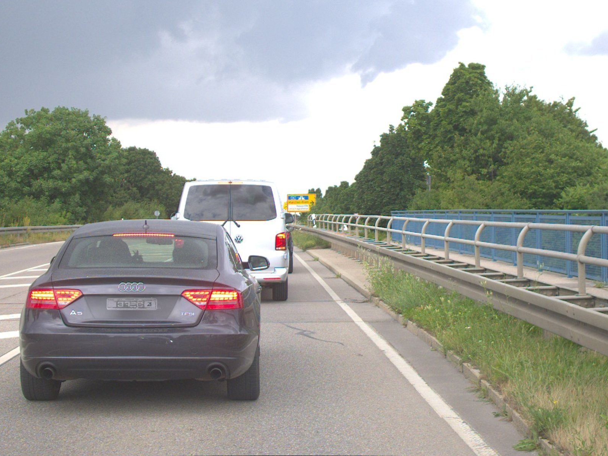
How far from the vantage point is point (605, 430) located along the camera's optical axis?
7584 mm

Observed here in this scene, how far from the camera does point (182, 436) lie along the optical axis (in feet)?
28.1

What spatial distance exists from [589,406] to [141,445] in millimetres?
2844

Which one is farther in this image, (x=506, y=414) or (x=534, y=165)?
(x=534, y=165)

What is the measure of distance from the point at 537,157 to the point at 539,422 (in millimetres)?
42078

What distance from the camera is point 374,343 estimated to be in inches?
572

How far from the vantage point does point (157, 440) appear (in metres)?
8.47

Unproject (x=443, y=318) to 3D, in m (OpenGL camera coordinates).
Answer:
(1.58, -1.02, -14.82)

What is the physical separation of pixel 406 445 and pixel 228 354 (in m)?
1.52

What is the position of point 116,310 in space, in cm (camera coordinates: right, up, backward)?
(-133, -58, -917)

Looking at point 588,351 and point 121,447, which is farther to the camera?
point 588,351

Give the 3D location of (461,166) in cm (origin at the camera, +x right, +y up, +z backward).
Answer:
(641, 249, -5317)

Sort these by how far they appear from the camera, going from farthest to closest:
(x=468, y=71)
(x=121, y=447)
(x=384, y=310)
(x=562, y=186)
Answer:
(x=468, y=71)
(x=562, y=186)
(x=384, y=310)
(x=121, y=447)

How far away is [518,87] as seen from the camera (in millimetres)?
52420

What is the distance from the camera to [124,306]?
9.22 metres

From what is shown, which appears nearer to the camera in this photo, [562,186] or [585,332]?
[585,332]

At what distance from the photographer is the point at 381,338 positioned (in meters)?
15.1

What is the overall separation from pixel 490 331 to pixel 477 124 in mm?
41867

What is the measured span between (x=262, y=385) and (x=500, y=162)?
44.8 metres

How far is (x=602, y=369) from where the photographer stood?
9.57 metres

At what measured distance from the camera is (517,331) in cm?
1205

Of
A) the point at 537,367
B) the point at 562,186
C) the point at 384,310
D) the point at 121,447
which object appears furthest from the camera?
the point at 562,186

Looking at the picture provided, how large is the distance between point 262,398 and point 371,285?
14245 mm
